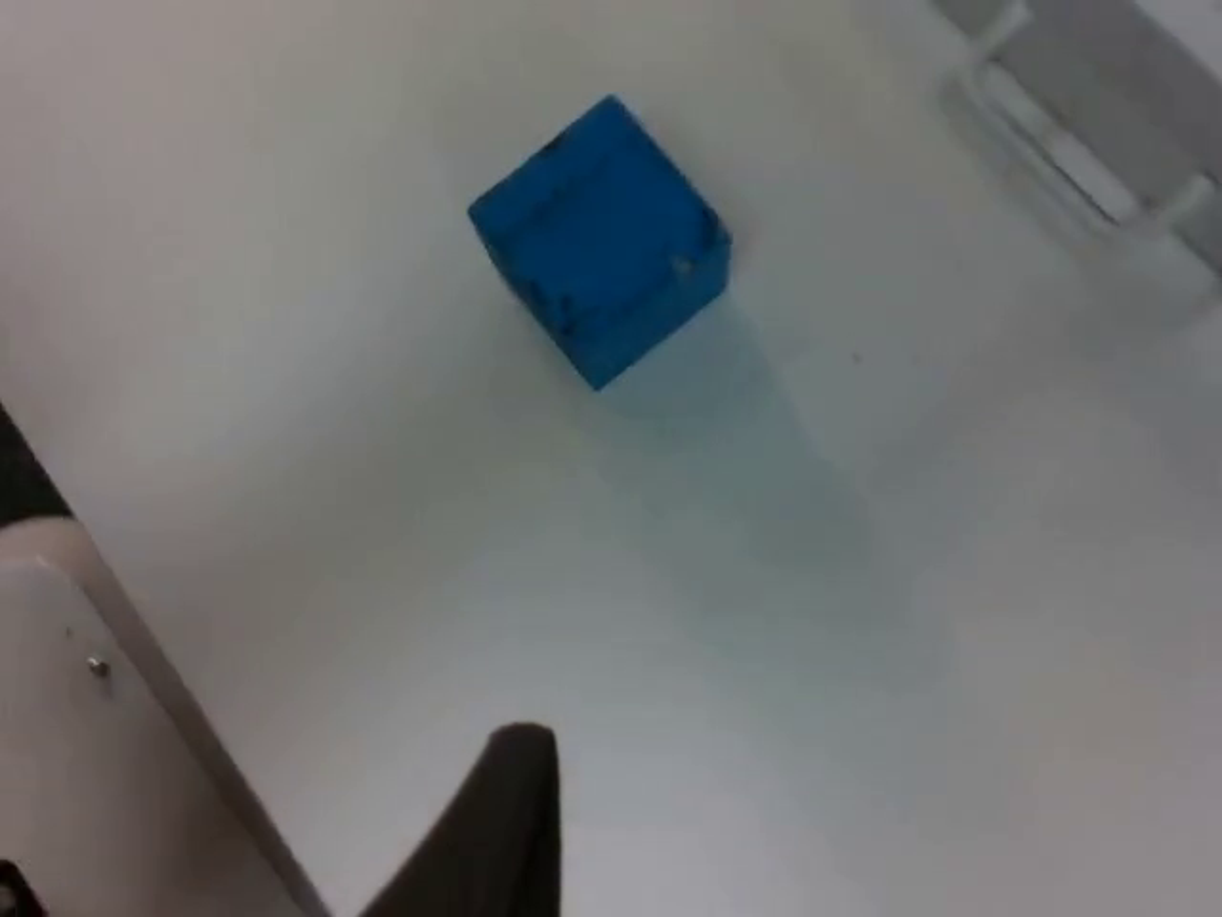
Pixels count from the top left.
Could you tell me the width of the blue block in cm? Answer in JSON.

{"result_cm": 5.1}

